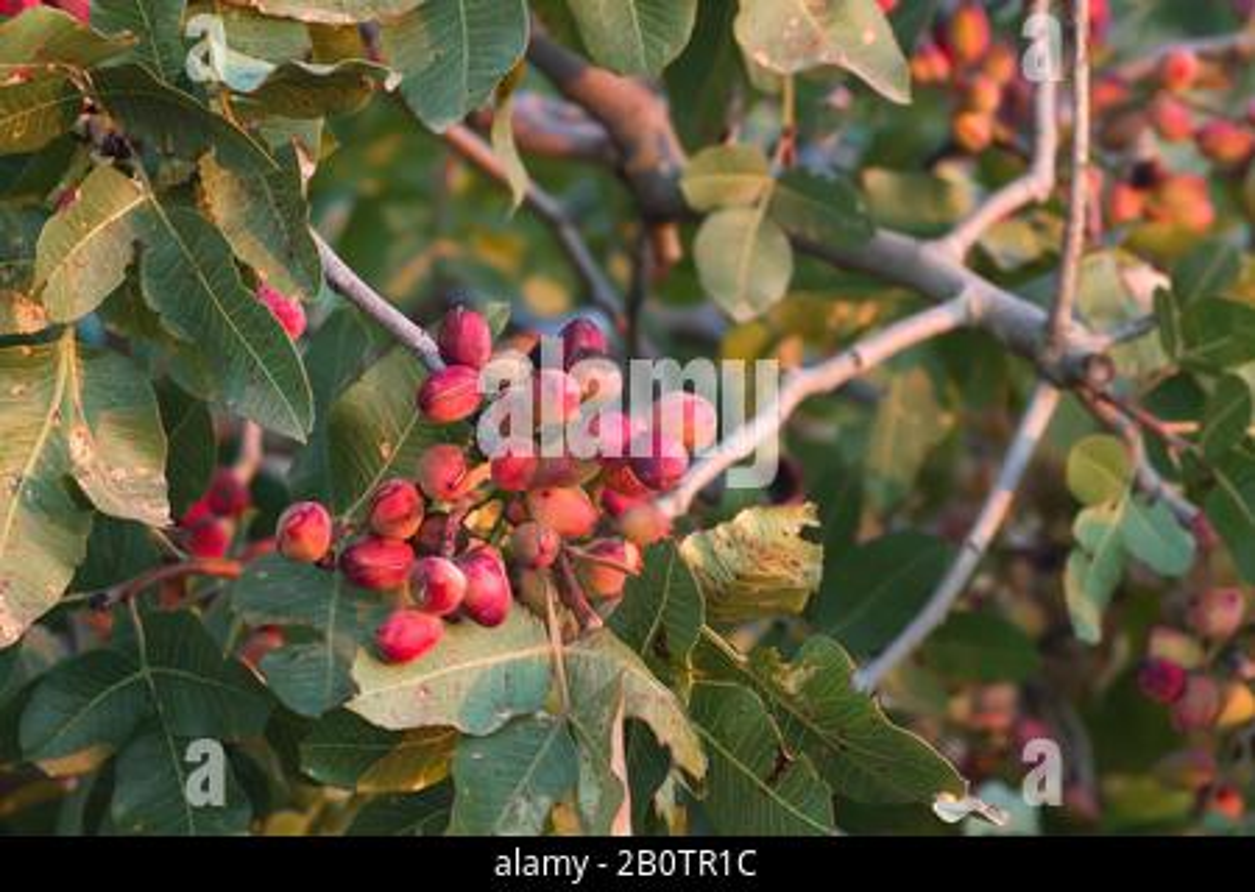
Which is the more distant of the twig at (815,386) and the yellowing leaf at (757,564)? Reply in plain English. Comparing the twig at (815,386) with the yellowing leaf at (757,564), the object at greater depth is the twig.
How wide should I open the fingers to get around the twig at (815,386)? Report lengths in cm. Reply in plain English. To grasp the twig at (815,386), the gripper must open about 0.8 cm.
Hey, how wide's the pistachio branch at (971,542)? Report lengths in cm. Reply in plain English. In reality, the pistachio branch at (971,542) is 0.7 cm wide.
